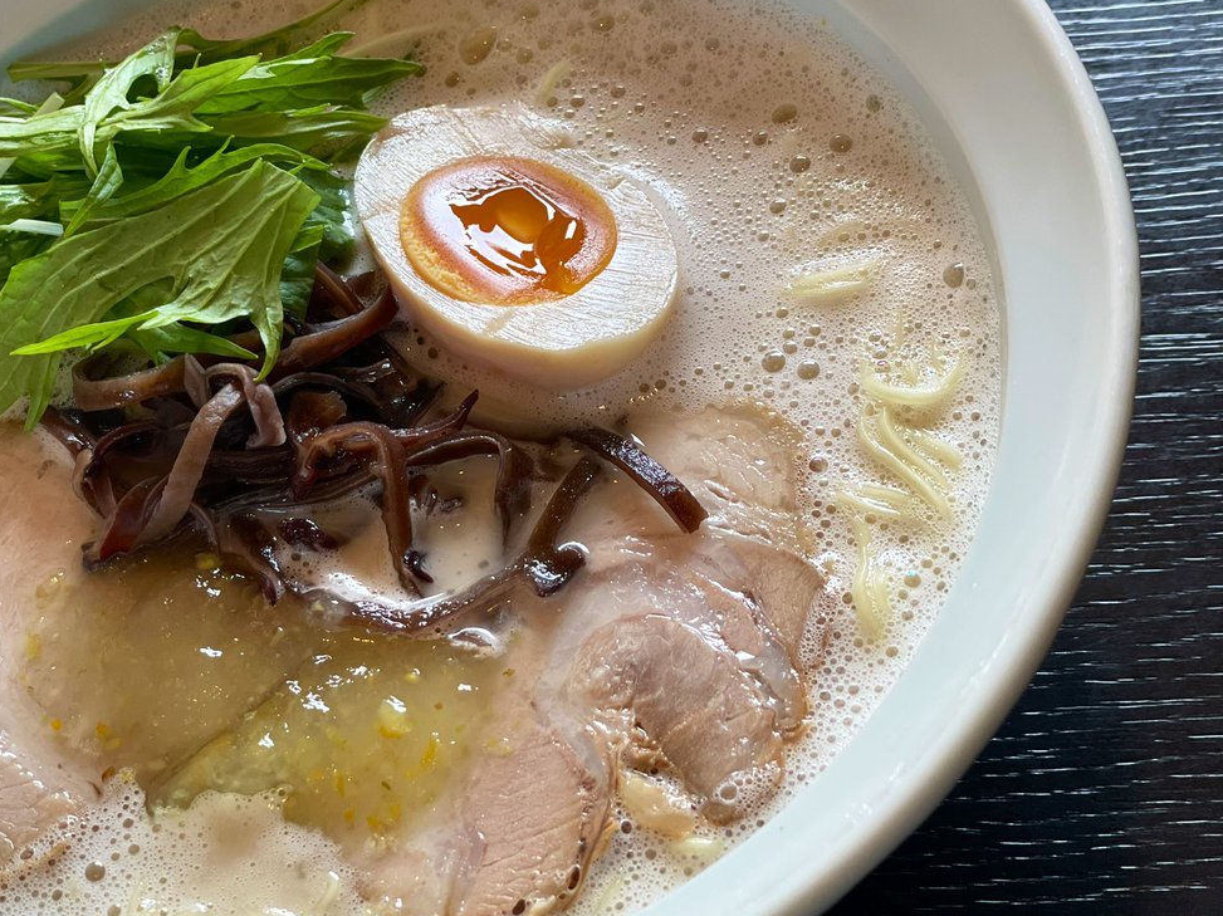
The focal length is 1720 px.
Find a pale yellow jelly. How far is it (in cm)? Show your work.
Pixel: (250, 695)
Edge pixels: (29, 636), (490, 745)
Size in the image = √((490 - 29)² + (745 - 636)²) = 474 px
Real size ≈ 6.9 cm
Distance = focal length × real size / size in the image = 1720 × 6.9 / 474 = 25.0 cm
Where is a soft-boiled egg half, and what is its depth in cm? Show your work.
Pixel: (514, 243)
Edge pixels: (370, 146), (652, 336)
Size in the image = √((652 - 370)² + (336 - 146)²) = 340 px
Real size ≈ 5.4 cm
Distance = focal length × real size / size in the image = 1720 × 5.4 / 340 = 27.3 cm
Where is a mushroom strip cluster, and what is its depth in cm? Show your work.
Pixel: (321, 456)
Edge pixels: (45, 421), (701, 512)
Size in the image = √((701 - 45)² + (512 - 421)²) = 662 px
Real size ≈ 10.1 cm
Distance = focal length × real size / size in the image = 1720 × 10.1 / 662 = 26.2 cm
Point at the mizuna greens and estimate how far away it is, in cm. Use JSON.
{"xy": [123, 210], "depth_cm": 26.0}
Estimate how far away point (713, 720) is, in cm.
23.9
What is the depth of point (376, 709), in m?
0.248
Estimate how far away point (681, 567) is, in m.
0.253
